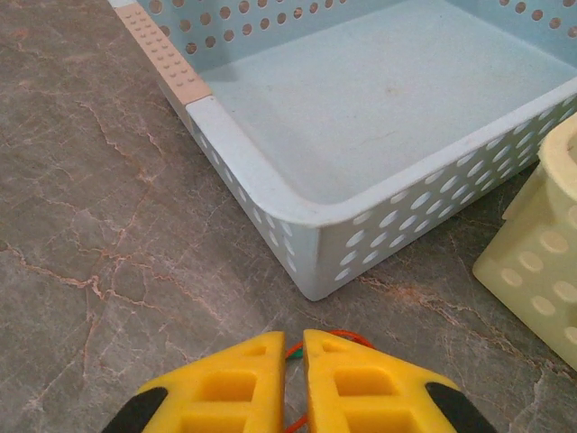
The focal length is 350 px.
Nearer to camera: the point at <205, 37>, or the point at <393, 327>? -> point at <393, 327>
What is the Euclidean distance between the point at <205, 37> and the point at <97, 109> in mm? Digits only. -> 90
distance camera the point at <44, 407>
(in mm) Digits only. -> 140
In three-dimensional space, how far apart are the point at <373, 330> and the point at <267, 391> in mm? Digits only. -> 103
Depth order question: does the point at <495, 317> come after the point at <267, 391> going away from the camera? Return a boolean. -> True
I'd like to know the distance between the point at <44, 407> and the point at <495, 317>. (in mm) Digits only. -> 194
Out of the point at <373, 330> and the point at <97, 109>, which one is the farther away? -> point at <97, 109>
